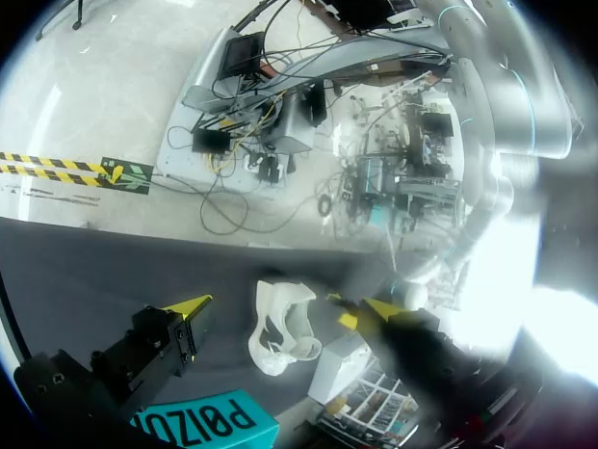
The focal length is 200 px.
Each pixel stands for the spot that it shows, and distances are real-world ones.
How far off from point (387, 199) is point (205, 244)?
2615 millimetres

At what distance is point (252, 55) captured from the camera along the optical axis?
2.024 feet

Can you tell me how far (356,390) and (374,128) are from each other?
195.97 inches

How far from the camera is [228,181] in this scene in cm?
102.5

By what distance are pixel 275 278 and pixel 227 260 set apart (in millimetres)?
137

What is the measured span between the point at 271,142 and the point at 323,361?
113.7 centimetres

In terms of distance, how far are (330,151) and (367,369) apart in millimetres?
5026

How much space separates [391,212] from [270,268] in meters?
2.44

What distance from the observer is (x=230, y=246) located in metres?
0.37

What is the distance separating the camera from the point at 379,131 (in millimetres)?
2713

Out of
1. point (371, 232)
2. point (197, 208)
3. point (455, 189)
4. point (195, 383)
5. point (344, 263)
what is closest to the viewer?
point (195, 383)

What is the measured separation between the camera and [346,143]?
201.8 cm

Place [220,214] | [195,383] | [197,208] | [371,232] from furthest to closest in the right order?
[371,232]
[220,214]
[197,208]
[195,383]

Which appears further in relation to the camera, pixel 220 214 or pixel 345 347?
pixel 220 214

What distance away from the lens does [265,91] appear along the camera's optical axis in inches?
32.39

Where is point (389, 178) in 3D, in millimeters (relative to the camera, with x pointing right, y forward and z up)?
(991, 2027, 498)

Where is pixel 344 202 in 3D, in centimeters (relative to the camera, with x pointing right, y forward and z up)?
(46.8, 206.3, 22.4)

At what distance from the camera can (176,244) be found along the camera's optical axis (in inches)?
11.41

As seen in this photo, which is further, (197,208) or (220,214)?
(220,214)

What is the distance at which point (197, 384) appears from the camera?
12.24 inches

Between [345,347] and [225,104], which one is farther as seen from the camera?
[225,104]

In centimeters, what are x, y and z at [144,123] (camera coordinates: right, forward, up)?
(-76.3, 70.6, 51.2)

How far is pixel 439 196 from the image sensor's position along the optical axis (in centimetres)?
182.2
